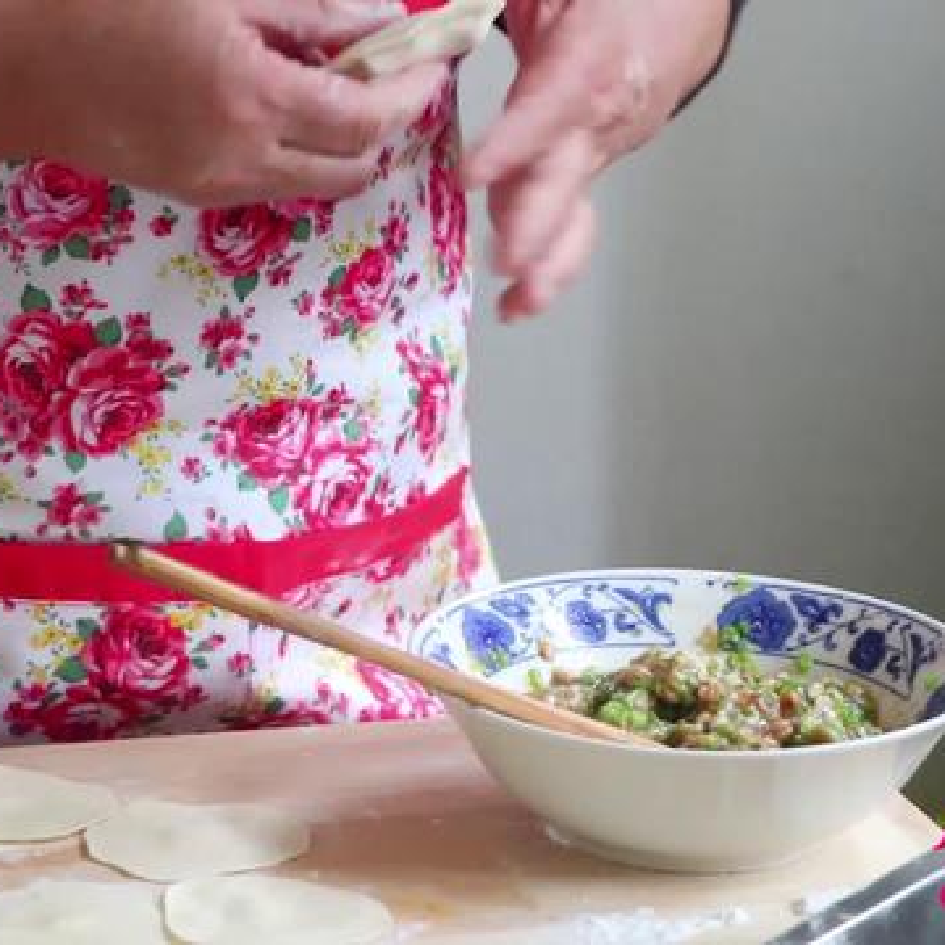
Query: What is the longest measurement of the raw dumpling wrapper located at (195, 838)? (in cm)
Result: 8.8cm
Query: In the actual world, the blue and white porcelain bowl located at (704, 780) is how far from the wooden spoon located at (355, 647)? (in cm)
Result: 14.6cm
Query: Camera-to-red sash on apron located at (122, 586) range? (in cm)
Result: 121.9cm
